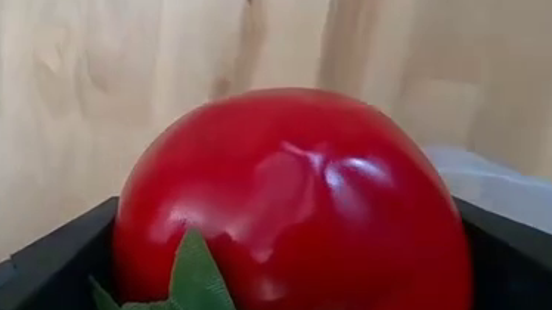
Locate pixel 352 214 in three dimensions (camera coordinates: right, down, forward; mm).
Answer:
(11, 9, 74)

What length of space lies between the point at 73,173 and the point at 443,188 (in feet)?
0.859

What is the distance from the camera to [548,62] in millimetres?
283

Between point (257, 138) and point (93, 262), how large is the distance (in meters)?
0.036

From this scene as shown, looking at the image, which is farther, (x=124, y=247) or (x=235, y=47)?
(x=235, y=47)

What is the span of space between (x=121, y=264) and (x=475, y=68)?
9.99 inches

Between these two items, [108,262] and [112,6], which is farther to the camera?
[112,6]

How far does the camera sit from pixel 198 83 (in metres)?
0.280

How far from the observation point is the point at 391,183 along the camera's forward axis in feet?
0.255

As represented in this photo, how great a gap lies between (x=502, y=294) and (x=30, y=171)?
0.288 meters

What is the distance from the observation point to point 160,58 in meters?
0.274

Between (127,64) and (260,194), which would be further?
(127,64)

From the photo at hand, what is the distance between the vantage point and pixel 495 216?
0.306 ft

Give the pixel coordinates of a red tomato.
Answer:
[292,236]

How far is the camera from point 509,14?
274 millimetres

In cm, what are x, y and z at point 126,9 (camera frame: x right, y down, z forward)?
(-8.6, -8.3, 26.5)

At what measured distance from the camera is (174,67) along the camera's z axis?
27.6 centimetres

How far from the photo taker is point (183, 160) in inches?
3.15
